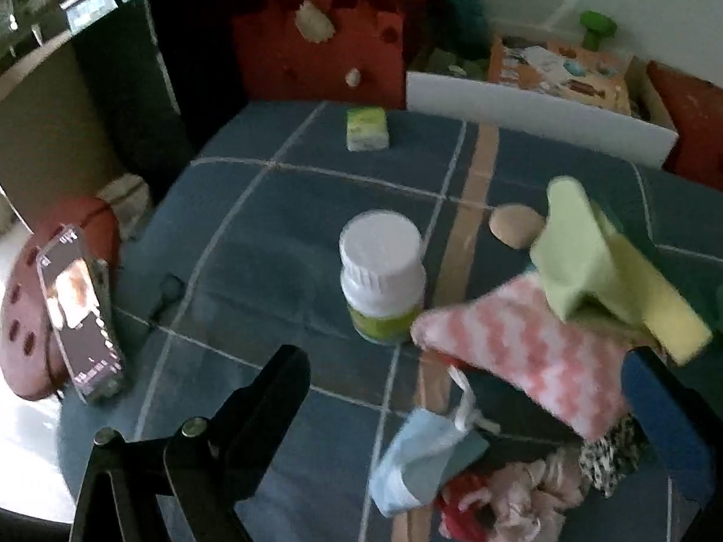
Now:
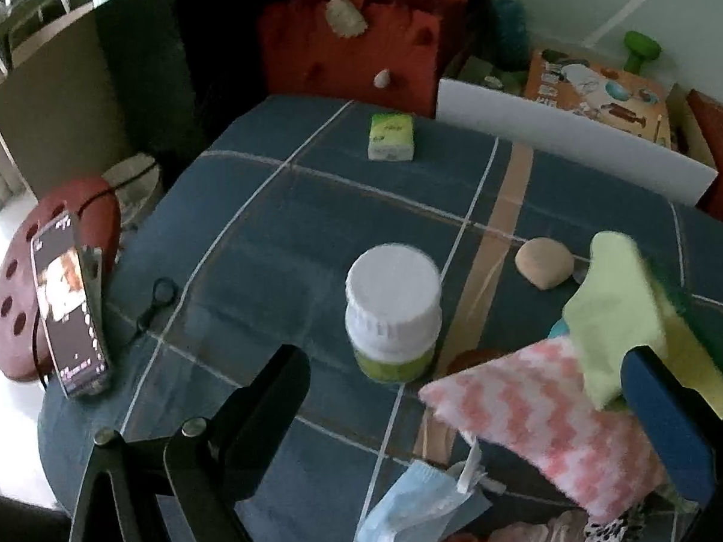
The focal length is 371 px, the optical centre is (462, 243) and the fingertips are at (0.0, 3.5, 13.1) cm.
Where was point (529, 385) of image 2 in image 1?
[503, 310]
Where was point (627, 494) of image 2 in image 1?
[607, 408]
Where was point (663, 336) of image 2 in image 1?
[607, 251]
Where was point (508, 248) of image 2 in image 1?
[482, 216]
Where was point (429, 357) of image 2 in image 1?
[419, 312]
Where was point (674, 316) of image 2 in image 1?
[615, 233]
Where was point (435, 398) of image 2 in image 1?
[424, 324]
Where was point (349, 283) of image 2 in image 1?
[342, 246]
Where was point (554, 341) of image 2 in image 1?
[524, 278]
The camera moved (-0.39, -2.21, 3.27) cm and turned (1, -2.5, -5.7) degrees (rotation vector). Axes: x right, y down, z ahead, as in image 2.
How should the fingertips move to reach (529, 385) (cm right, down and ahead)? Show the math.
Match in image 1: (503, 310)
Lens distortion: too large to triangulate
Depth by eye ≈ 14.6 cm
Right of the camera ≈ 2.8 cm
Down from the camera ≈ 6.0 cm
From the fingertips = (right, down, depth) - fingertips = (2.8, 6.0, 14.6) - (0.0, 3.5, 13.1) = (2.8, 2.5, 1.5) cm
Between the fingers? no
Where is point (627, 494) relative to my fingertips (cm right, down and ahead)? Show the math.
Match in image 1: (607, 408)
Lens distortion: too large to triangulate
Depth by eye ≈ 13.4 cm
Right of the camera ≈ 7.9 cm
Down from the camera ≈ 12.0 cm
From the fingertips = (right, down, depth) - fingertips = (7.9, 12.0, 13.4) - (0.0, 3.5, 13.1) = (7.9, 8.5, 0.3) cm
Between the fingers? no
